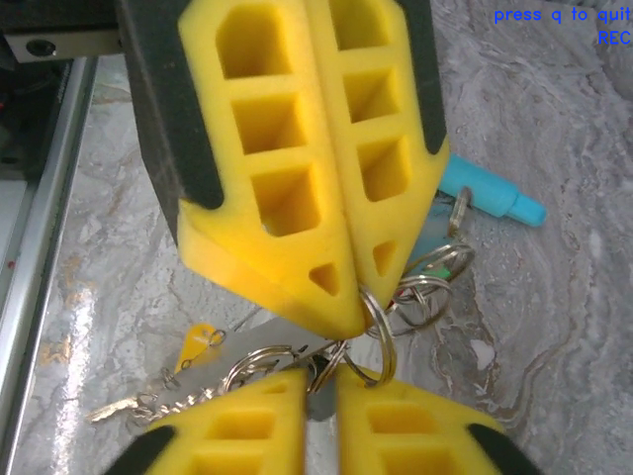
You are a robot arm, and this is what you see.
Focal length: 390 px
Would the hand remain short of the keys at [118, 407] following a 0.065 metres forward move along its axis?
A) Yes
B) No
A)
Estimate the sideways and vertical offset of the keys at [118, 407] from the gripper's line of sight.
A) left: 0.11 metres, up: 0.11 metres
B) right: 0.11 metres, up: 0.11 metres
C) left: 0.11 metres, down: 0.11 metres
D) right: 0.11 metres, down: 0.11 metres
C)
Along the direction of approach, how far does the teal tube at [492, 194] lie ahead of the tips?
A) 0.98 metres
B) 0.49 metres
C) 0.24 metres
C)
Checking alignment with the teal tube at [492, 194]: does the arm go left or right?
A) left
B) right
B)
